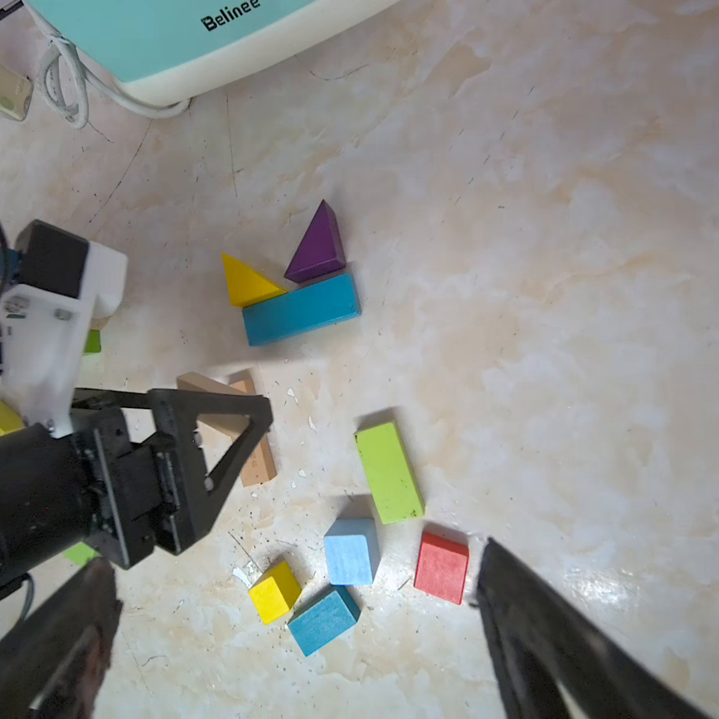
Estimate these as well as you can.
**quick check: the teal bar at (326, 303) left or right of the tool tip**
Right

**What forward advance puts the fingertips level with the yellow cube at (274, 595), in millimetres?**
126 millimetres

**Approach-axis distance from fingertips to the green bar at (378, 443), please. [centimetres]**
16.3 centimetres

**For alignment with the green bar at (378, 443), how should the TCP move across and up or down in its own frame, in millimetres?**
52 millimetres right, 92 millimetres down

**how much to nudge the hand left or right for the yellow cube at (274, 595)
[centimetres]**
2.1 centimetres left

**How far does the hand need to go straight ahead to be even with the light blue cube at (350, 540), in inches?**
5.0 inches

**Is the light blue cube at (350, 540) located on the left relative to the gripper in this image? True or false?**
False

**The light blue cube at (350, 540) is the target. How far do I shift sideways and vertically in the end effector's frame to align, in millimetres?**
32 millimetres right, 140 millimetres down

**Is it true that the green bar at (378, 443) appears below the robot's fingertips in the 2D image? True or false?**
False

